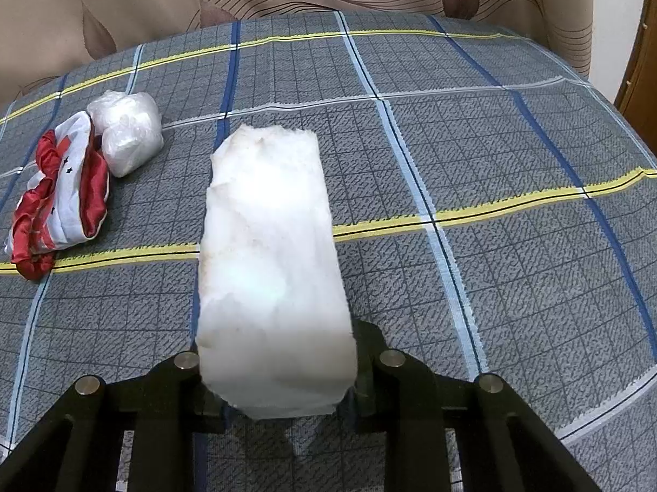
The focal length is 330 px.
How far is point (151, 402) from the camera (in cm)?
6.0
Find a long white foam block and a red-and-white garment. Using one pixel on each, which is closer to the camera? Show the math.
Long white foam block: at (275, 341), depth ≈ 6.3 cm
Red-and-white garment: at (61, 207), depth ≈ 14.9 cm
Depths: 6.3 < 14.9
Closer to the camera: long white foam block
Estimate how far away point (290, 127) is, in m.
0.202
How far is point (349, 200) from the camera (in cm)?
15.9
